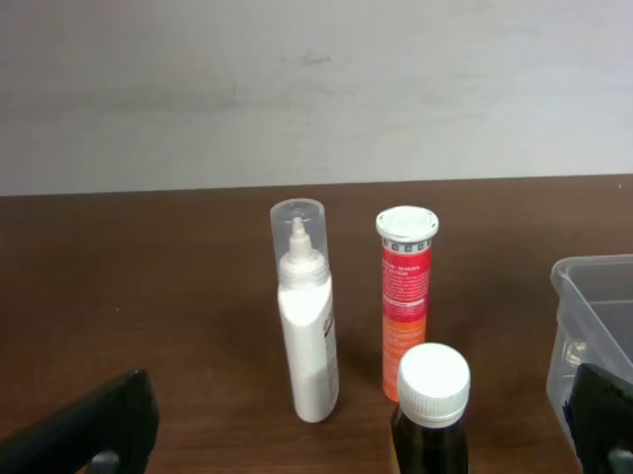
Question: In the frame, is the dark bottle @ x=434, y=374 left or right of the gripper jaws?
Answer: right

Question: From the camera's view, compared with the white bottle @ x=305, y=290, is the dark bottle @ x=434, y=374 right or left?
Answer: right

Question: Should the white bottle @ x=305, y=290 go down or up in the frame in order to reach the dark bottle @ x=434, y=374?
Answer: down

